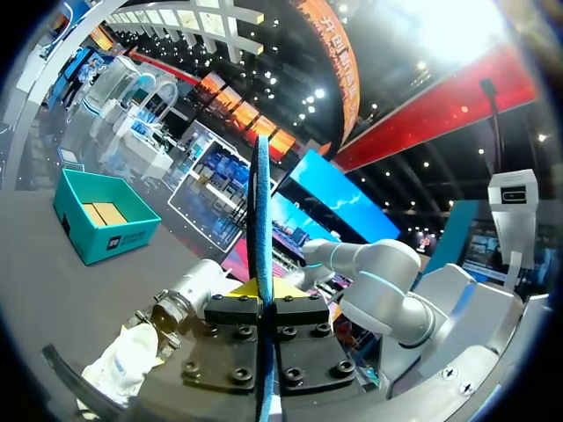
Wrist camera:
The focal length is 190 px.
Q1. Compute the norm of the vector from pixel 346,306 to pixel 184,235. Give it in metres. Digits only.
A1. 3.21

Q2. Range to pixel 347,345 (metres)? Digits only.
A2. 2.45

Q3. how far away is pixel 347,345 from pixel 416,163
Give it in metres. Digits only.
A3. 4.73

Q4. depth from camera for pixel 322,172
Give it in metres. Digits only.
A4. 2.39

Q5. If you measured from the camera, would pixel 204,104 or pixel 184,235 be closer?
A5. pixel 184,235

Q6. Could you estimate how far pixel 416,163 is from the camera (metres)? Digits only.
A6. 3.92

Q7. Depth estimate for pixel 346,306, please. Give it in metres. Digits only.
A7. 0.30

